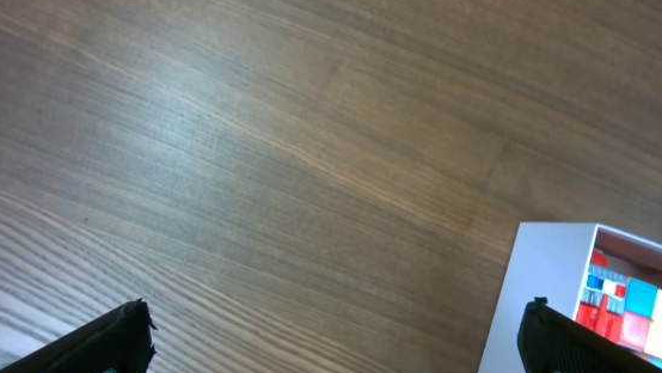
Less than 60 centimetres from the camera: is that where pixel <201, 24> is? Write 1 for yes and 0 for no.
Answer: 1
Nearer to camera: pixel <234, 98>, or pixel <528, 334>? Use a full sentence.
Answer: Depth-wise, of pixel <234, 98> and pixel <528, 334>, the nearer is pixel <528, 334>.
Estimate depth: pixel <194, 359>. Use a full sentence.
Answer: Measured from the camera, pixel <194, 359> is 31.0 centimetres away.
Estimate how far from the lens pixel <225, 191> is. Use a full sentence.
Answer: Seen from the camera, pixel <225, 191> lies at a depth of 32.4 centimetres.
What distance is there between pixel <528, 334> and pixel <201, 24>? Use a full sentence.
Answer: From pixel <528, 334> to pixel <201, 24> it is 34.3 centimetres.
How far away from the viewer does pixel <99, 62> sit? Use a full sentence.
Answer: Pixel <99, 62> appears at a camera distance of 32.8 centimetres.
